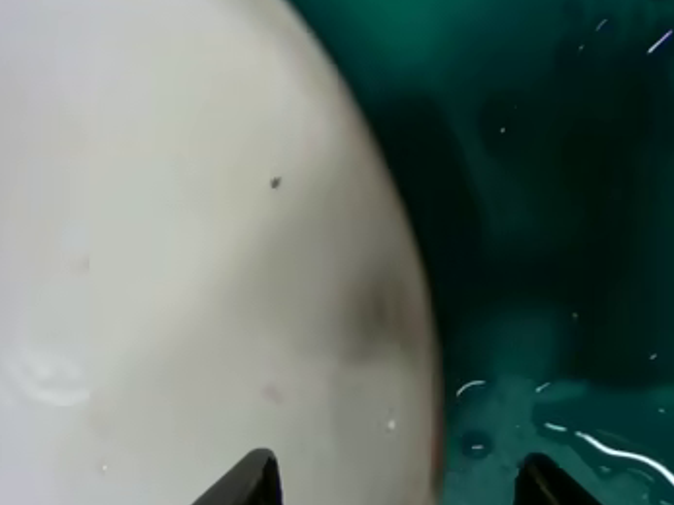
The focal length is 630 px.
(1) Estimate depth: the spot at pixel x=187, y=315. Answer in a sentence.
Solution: The camera is separated from the spot at pixel x=187, y=315 by 0.119 meters.
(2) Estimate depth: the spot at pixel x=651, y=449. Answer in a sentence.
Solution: The camera is separated from the spot at pixel x=651, y=449 by 0.111 meters.
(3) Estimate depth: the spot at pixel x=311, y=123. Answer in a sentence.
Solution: The camera is separated from the spot at pixel x=311, y=123 by 0.113 meters.
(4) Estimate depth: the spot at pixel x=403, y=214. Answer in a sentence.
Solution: The camera is separated from the spot at pixel x=403, y=214 by 0.118 meters.
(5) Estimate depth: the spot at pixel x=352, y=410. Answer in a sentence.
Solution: The camera is separated from the spot at pixel x=352, y=410 by 0.117 meters.
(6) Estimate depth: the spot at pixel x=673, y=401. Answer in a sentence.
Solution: The camera is separated from the spot at pixel x=673, y=401 by 0.108 meters.
